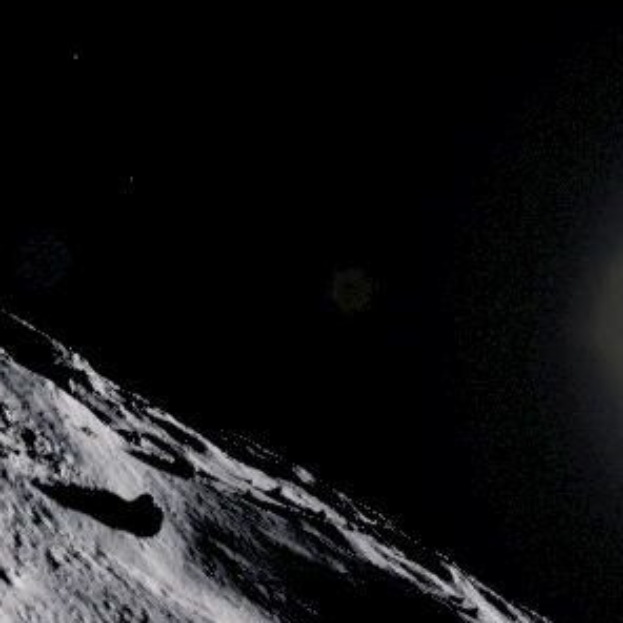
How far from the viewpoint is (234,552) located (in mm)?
62651

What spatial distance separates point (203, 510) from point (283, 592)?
42.0 feet

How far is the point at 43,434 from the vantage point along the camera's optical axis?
52419 mm

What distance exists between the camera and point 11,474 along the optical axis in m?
42.0

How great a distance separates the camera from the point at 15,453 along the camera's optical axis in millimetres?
45471

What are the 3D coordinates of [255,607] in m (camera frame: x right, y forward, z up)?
(-4.78, 53.20, -22.85)

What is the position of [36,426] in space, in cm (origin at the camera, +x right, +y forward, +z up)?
(-2271, 5291, -943)

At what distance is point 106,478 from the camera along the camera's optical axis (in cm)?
5587

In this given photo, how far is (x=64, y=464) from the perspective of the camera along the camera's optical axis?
2023 inches

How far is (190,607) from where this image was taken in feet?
140

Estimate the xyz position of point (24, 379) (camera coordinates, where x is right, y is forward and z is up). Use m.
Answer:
(-27.38, 60.69, -6.52)

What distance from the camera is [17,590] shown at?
92.2 feet

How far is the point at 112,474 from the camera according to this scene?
5801cm

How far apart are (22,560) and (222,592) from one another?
2301 cm
